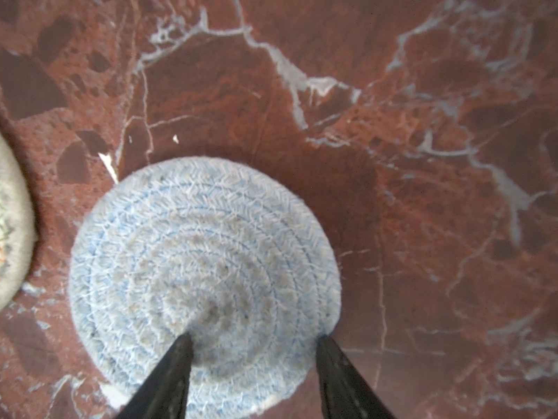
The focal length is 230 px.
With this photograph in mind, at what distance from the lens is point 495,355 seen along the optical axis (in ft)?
0.34

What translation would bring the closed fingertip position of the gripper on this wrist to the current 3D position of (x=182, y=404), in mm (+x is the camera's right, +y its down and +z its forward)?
(-21, 13, -15)

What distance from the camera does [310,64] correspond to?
0.281ft

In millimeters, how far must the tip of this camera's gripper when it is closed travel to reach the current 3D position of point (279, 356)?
13

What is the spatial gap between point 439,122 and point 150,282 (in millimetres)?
120

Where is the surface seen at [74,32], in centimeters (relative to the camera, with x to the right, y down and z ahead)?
(-7.6, -6.2, 7.9)

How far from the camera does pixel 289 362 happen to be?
0.10m

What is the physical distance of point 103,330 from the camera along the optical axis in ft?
0.29

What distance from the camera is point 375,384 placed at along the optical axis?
0.345 feet

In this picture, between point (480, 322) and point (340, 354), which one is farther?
point (480, 322)

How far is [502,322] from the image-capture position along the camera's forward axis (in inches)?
4.06

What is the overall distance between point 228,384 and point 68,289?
7.5 centimetres

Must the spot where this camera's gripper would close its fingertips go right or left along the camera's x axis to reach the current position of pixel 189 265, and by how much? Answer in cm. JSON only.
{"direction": "left", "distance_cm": 2.1}

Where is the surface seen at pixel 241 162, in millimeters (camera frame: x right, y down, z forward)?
(-15, -17, 89)

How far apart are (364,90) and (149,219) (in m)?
0.09

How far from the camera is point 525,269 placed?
100 mm

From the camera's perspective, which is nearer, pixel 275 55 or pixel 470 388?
pixel 275 55

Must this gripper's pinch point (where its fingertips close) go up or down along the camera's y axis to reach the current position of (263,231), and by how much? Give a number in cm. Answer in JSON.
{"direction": "up", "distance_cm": 4.3}

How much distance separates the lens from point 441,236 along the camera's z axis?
97 mm

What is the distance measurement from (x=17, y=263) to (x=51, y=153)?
4.4cm

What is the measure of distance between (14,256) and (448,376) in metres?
0.18

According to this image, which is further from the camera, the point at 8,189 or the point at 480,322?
the point at 480,322

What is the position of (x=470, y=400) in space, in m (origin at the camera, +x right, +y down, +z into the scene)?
(0.078, 0.074, 0.108)

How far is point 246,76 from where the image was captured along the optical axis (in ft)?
0.28
